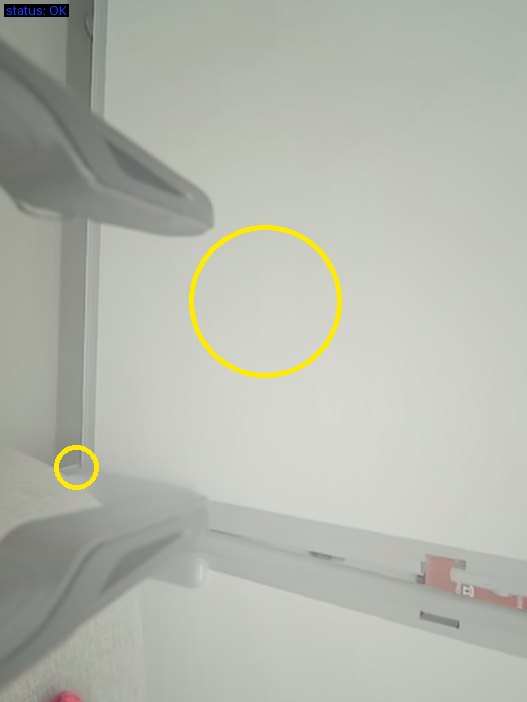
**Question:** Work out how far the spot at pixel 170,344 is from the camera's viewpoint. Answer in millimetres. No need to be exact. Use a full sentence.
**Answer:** The spot at pixel 170,344 lies at roughly 712 millimeters from the camera.

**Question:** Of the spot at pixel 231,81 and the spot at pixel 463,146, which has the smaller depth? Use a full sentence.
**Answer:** Looking at the spot at pixel 231,81 and the spot at pixel 463,146, what sits nearer the lens is the spot at pixel 463,146.

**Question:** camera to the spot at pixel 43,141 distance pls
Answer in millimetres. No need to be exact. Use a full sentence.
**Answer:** The depth at the spot at pixel 43,141 is 78 millimeters.

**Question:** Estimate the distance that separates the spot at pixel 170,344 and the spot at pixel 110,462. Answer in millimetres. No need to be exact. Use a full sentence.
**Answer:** The distance separating the spot at pixel 170,344 and the spot at pixel 110,462 is roughly 161 millimeters.

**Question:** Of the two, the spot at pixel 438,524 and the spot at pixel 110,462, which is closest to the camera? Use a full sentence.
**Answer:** Measured from the camera, the closer of the spot at pixel 438,524 and the spot at pixel 110,462 is the spot at pixel 438,524.

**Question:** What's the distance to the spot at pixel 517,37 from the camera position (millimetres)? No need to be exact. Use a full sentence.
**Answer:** Seen from the camera, the spot at pixel 517,37 lies at a depth of 545 millimeters.

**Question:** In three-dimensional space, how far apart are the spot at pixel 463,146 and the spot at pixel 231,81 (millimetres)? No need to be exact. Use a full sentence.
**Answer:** Between the spot at pixel 463,146 and the spot at pixel 231,81, the distance is 250 millimeters.

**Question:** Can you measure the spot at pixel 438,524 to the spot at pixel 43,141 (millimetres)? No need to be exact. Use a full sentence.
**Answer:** A string stretched from the spot at pixel 438,524 to the spot at pixel 43,141 would measure 576 millimeters.

